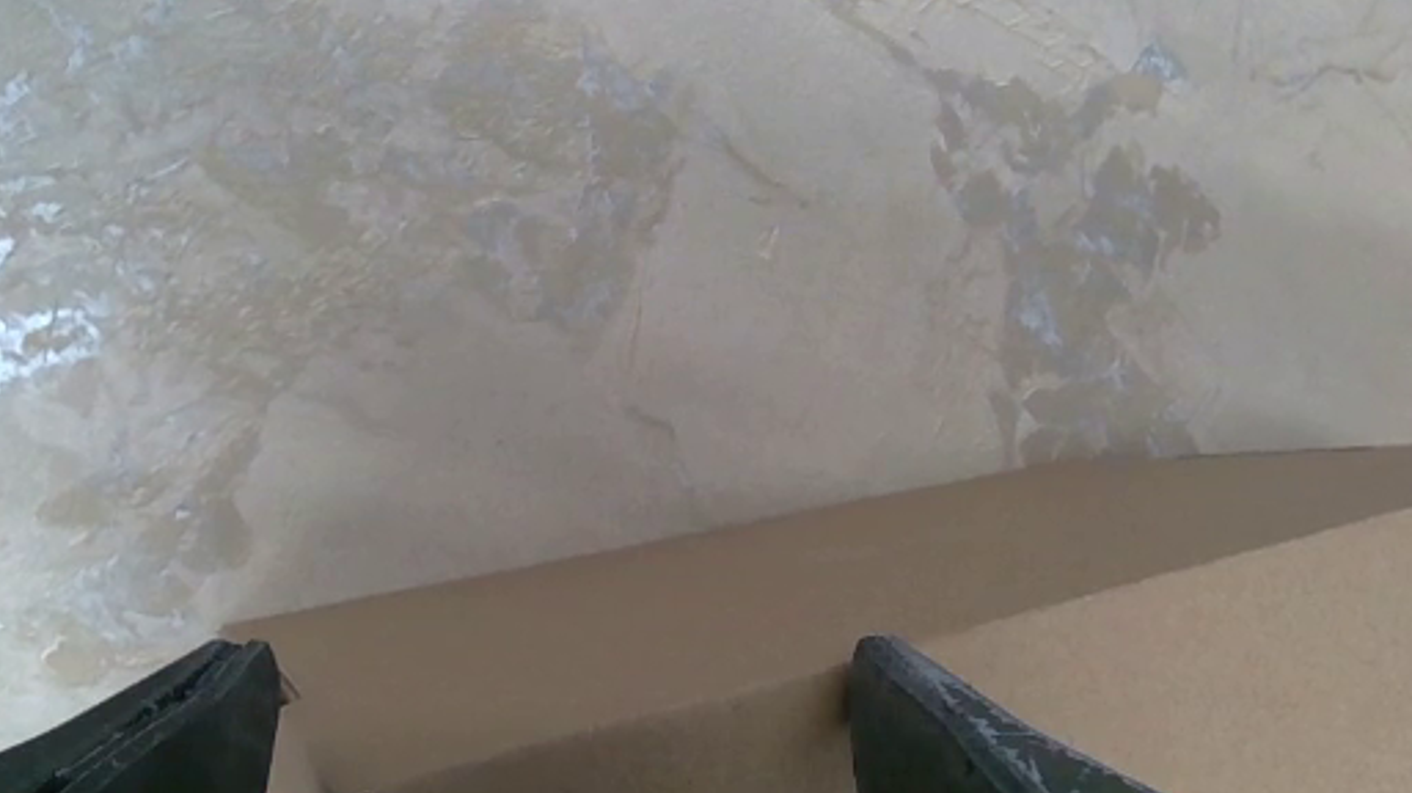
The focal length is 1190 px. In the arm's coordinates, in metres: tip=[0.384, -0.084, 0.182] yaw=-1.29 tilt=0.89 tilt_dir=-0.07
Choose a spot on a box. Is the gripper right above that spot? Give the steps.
Box: pixel (1399, 648)
Spot straight below the gripper: (328, 553)
Gap right in the picture ≈ 0.133 m
Gap up in the picture ≈ -0.003 m
Picture right, in the arm's axes = (cos(yaw), sin(yaw)) = (cos(-1.29), sin(-1.29)) = (0.277, -0.961)
Picture up, in the arm's axes = (-sin(yaw), cos(yaw)) = (0.961, 0.277)
Move = gap right · picture right + gap up · picture up = 0.133 · (0.277, -0.961) + (-0.003) · (0.961, 0.277) = (0.034, -0.129) m
New position = tip + move = (0.384, -0.084) + (0.034, -0.129) = (0.418, -0.213) m
Length of the move = √(0.034² + (-0.129)²) = 0.133 m
Lined up (within 0.02 m)? 0.133 ≥ 0.02, so no
